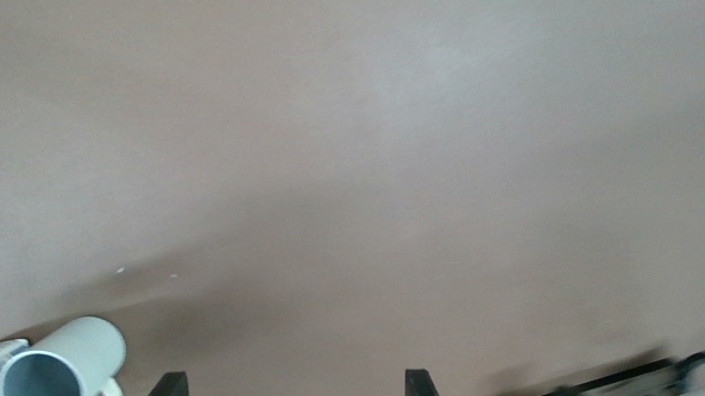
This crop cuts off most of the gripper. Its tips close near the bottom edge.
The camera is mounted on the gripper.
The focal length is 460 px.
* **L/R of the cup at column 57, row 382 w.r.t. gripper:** Left
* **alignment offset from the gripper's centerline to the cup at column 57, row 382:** Left 26.5 cm, then down 14.5 cm
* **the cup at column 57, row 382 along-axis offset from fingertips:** 29.5 cm
